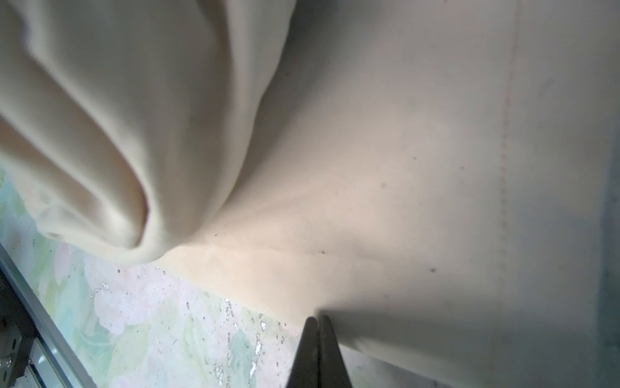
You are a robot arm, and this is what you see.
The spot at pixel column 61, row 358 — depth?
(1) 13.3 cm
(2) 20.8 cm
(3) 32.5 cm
2
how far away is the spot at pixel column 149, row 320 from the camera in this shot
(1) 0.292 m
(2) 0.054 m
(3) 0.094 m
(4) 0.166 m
4
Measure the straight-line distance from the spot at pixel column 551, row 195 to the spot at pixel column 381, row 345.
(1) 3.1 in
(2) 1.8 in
1
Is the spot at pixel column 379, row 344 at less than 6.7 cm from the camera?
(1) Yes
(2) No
2
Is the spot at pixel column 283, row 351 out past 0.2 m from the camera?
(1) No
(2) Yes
1
